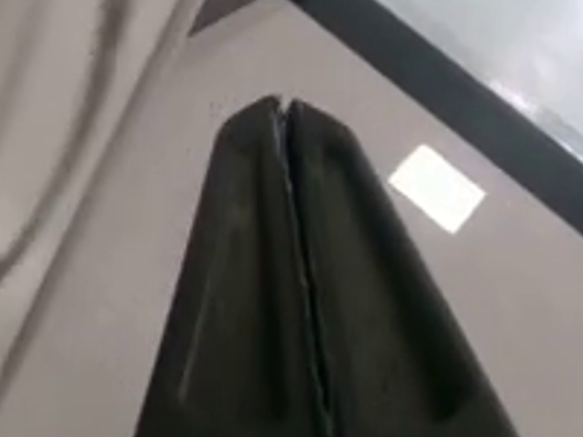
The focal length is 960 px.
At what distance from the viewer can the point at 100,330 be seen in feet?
3.910

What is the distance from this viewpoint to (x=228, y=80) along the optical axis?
159.5 centimetres

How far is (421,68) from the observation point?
1905 mm

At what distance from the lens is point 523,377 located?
4.707 ft

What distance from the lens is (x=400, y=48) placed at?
1.919 metres
